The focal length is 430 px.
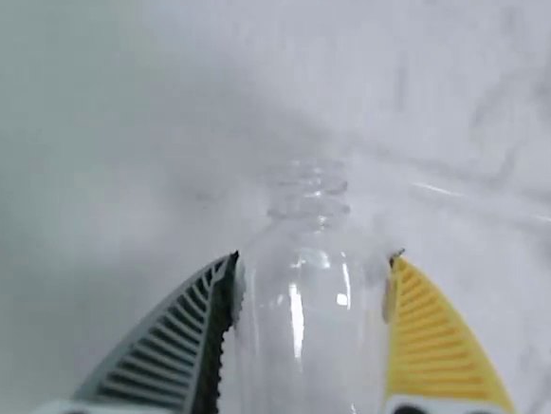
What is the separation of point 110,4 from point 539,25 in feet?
0.476

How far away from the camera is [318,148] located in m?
0.152

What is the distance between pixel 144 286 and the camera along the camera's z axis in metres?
0.172

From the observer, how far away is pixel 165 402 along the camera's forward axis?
80mm

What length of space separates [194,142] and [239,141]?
0.055 feet

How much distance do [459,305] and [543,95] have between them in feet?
0.259

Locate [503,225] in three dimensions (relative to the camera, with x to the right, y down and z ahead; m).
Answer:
(0.081, 0.007, 0.151)

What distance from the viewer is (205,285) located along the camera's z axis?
115 mm

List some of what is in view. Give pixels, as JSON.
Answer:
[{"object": "clear bottle", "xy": [301, 336]}]

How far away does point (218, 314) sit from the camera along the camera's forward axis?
11.0 centimetres

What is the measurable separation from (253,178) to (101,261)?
0.230ft

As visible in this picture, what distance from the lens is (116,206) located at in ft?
0.549

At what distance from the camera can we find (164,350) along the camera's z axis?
0.303ft

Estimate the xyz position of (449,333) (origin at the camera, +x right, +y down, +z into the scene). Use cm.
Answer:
(3.9, 2.8, 9.5)

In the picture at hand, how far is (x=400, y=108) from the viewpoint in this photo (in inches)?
5.77
